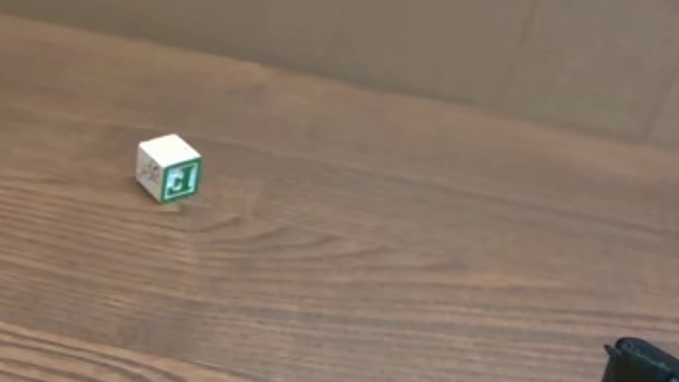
What distance is pixel (414, 305) from the camera at?
Answer:
368mm
Tell me the distance from the viewpoint to pixel (200, 35).
Answer:
612mm
How far into the scene is pixel (41, 72), counting from the camera?
Answer:
498mm
